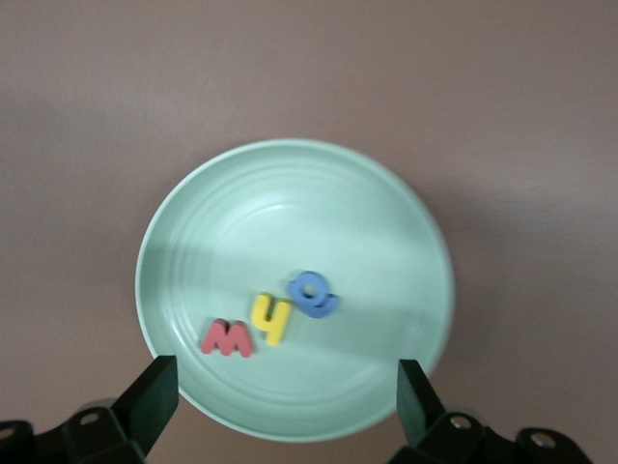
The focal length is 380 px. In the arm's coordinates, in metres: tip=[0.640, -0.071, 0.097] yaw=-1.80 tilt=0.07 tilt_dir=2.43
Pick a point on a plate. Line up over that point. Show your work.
Plate: at (273, 210)
Where the gripper would land: (301, 308)
Error right in the image ~ -0.016 m
Error up in the image ~ 0.066 m
Image right, in the arm's axes = (cos(yaw), sin(yaw)) = (cos(-1.80), sin(-1.80)) = (-0.227, -0.974)
Image up, in the arm's axes = (-sin(yaw), cos(yaw)) = (0.974, -0.227)
Move = error right * image right + error up * image up = -0.016 * (-0.227, -0.974) + 0.066 * (0.974, -0.227) = (0.068, 0.001) m
Target = tip + move = (0.640, -0.071) + (0.068, 0.001) = (0.708, -0.070) m
Distance to move = sqrt(0.068**2 + 0.001**2) = 0.068 m
Lined up to begin with (within 0.02 m)? 0.068 >= 0.02, so no
